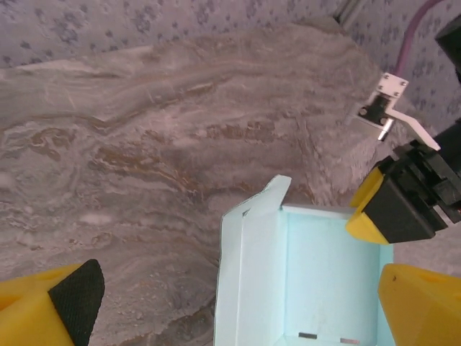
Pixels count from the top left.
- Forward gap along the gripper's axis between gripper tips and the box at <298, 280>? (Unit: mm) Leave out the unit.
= 159
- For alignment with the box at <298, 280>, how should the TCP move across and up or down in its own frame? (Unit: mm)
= right by 67, down by 167
